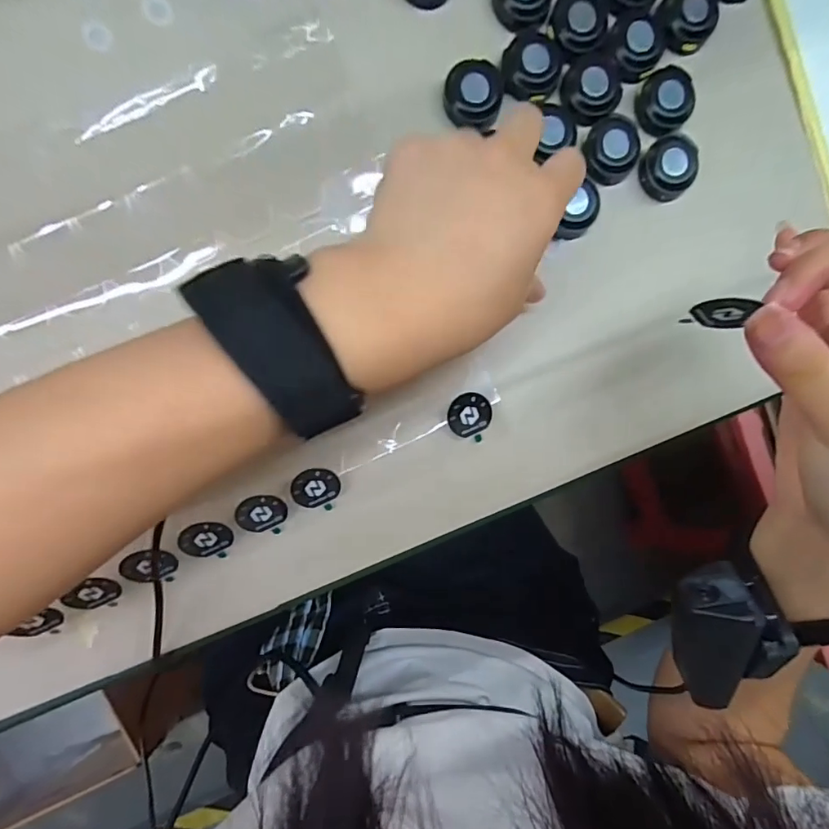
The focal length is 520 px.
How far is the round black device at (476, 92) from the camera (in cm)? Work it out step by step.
Opposite edges: (480, 60), (481, 133)
True size ~ 3.7 cm
Size in pixels = sqrt((481 - 480)**2 + (133 - 60)**2) = 73 px
Depth = focal length * true size / size in pixels = 520 * 3.7 / 73 = 26.4 cm
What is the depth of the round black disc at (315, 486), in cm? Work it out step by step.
Opposite edges: (290, 488), (341, 488)
True size ~ 2.6 cm
Size in pixels = 341 - 290 = 51 px
Depth = focal length * true size / size in pixels = 520 * 2.6 / 51 = 26.5 cm
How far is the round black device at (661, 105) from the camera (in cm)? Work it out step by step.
Opposite edges: (665, 66), (665, 135)
True size ~ 3.6 cm
Size in pixels = 135 - 66 = 69 px
Depth = focal length * true size / size in pixels = 520 * 3.6 / 69 = 27.1 cm
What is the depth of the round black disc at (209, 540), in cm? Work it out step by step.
Opposite edges: (177, 540), (233, 540)
True size ~ 2.8 cm
Size in pixels = 233 - 177 = 56 px
Depth = focal length * true size / size in pixels = 520 * 2.8 / 56 = 26.0 cm
